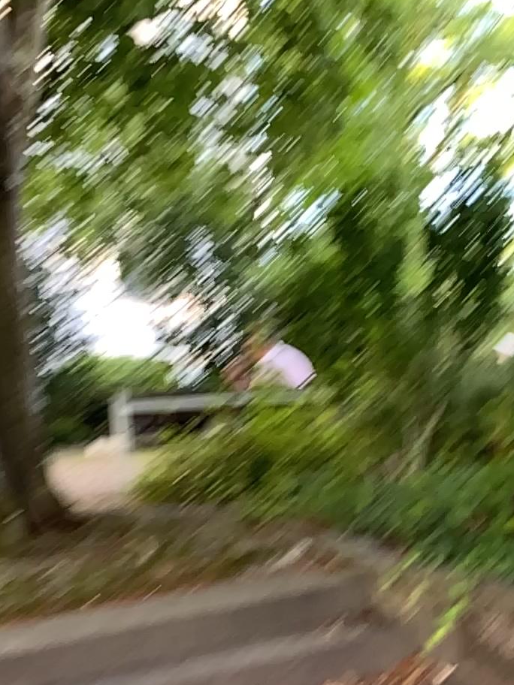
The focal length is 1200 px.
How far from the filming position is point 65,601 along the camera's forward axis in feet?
15.2

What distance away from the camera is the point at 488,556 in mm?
4254

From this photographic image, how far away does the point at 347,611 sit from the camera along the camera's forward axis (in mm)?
4595

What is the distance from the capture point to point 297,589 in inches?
182
